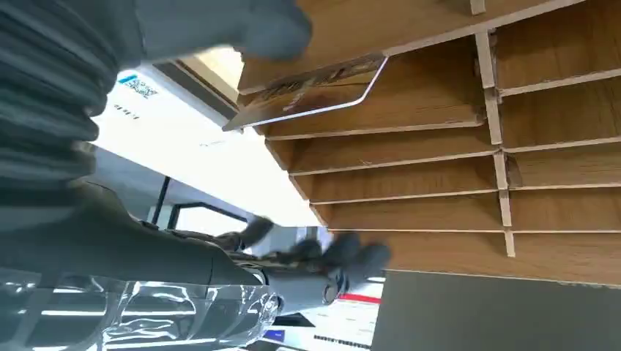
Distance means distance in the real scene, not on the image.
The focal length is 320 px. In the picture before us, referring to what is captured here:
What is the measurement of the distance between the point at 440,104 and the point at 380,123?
0.025 m

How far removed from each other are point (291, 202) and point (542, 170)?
473mm

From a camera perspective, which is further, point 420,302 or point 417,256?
point 420,302

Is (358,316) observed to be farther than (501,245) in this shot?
Yes

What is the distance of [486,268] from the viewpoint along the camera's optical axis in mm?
170

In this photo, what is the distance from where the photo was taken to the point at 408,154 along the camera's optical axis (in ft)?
0.471

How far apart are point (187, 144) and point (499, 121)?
11.66 inches

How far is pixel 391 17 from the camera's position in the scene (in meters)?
0.114

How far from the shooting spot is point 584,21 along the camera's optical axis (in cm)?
10.2

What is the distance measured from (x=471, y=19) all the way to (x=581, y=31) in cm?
3.9

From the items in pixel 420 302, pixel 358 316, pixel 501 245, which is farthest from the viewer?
pixel 358 316

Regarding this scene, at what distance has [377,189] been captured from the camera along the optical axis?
0.558 feet

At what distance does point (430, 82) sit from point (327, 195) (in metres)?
0.082

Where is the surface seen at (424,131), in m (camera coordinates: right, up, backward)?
(0.052, 0.021, -0.144)

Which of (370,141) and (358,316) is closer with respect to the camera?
(370,141)

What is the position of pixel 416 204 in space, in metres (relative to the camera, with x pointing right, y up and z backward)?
(0.060, -0.015, -0.182)

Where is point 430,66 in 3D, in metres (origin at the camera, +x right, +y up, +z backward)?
(0.053, 0.050, -0.140)

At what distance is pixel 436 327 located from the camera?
270 millimetres

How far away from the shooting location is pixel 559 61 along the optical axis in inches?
3.97

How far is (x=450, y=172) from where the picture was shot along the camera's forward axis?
0.505 ft

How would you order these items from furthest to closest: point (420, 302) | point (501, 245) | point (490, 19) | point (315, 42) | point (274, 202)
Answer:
point (274, 202) > point (420, 302) > point (501, 245) > point (315, 42) > point (490, 19)

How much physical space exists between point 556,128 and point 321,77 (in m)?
0.089

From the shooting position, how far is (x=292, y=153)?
178 millimetres
